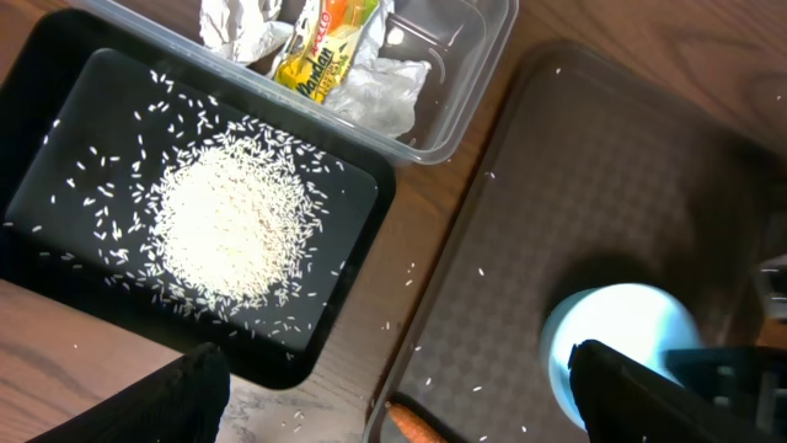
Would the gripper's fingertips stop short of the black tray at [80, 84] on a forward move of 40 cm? No
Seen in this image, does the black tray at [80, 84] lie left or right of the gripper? left
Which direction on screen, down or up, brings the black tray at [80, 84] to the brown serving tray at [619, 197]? down
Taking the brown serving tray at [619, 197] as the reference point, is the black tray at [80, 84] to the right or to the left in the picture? left
